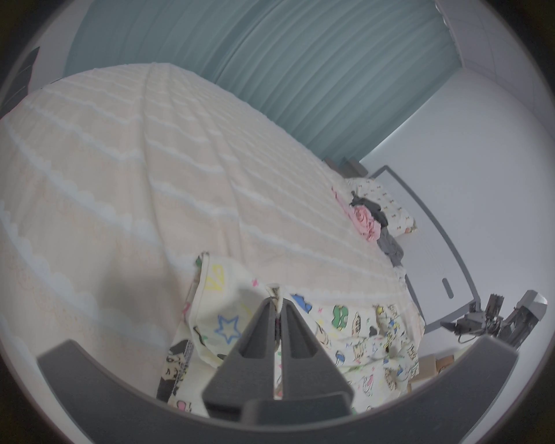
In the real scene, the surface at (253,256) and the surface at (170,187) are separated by 0.135 m, point to point.
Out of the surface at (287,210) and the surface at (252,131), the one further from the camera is the surface at (252,131).
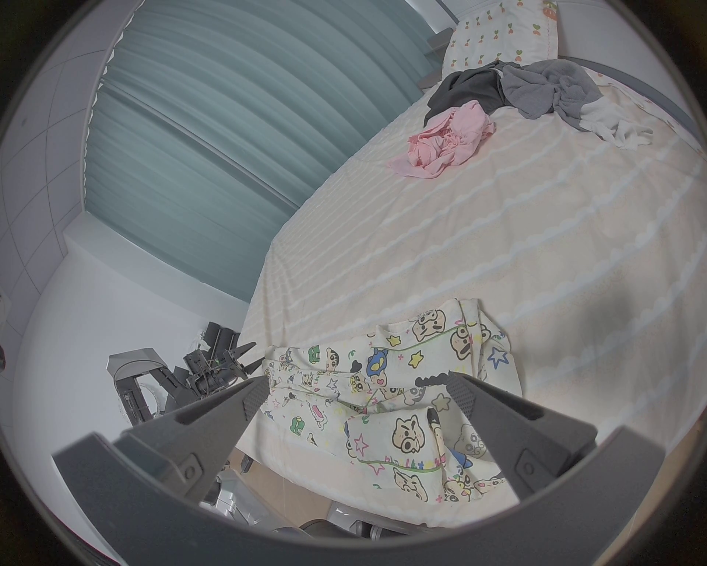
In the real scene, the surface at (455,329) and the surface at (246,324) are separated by 1.110 m, point to point.
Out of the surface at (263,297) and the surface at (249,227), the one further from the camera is the surface at (249,227).
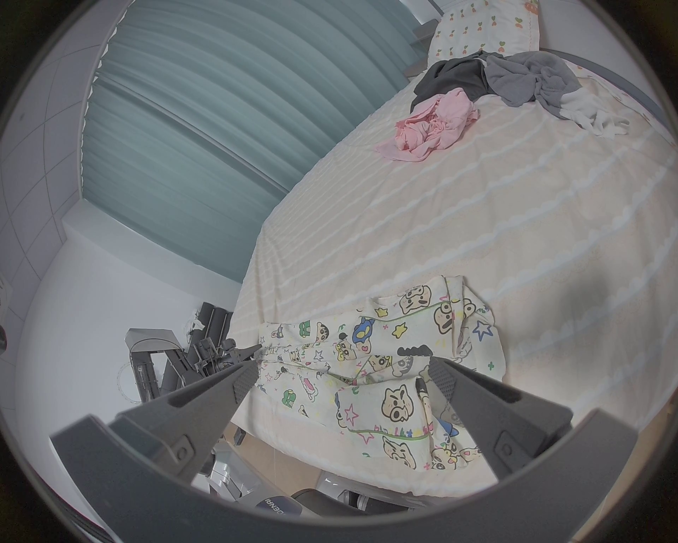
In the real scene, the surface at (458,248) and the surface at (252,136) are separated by 1.582 m, point to point.
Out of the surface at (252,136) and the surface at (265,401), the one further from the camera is the surface at (252,136).
